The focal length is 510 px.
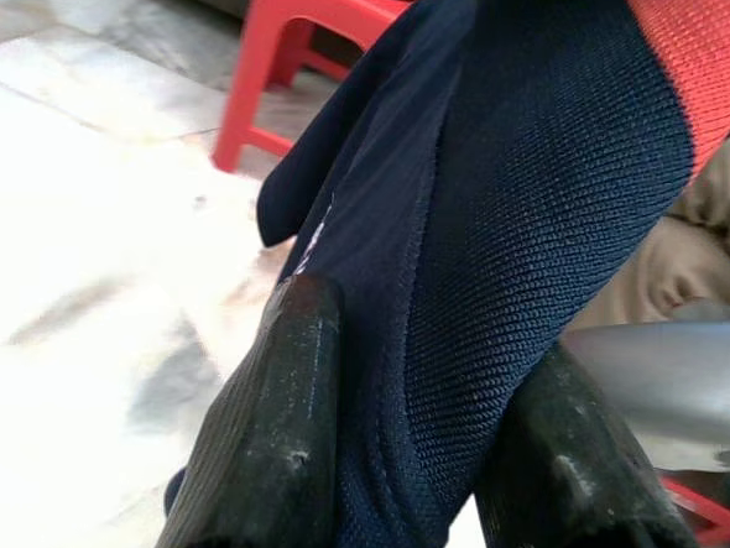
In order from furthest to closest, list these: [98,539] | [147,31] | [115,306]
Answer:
[147,31] > [115,306] > [98,539]

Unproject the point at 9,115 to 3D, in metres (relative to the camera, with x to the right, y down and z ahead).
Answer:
(-0.683, -0.304, 0.944)

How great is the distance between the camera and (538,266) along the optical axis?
64mm

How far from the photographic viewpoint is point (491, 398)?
2.43 inches

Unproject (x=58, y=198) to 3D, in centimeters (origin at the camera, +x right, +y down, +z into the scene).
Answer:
(-55.0, -13.6, 88.8)

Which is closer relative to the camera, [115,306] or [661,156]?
[661,156]

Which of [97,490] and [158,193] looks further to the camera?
[158,193]

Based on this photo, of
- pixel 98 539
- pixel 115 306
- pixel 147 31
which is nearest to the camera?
pixel 98 539

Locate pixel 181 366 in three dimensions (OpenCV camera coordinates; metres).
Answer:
(-0.294, 0.149, 0.804)

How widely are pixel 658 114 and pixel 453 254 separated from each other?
3.1cm

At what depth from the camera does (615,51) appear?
6.4 cm

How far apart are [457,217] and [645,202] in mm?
25

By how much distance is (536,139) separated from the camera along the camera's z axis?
68 millimetres

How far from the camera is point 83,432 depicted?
0.715m

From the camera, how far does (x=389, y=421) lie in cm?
6.4

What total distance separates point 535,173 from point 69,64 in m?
1.261

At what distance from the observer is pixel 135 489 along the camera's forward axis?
0.700 metres

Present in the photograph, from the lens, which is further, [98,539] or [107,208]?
[107,208]

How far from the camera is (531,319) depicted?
0.062 metres

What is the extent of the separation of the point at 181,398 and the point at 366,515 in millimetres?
790

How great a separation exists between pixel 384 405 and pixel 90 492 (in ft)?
2.546

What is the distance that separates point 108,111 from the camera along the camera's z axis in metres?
1.014

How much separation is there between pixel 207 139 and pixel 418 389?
3.570 feet
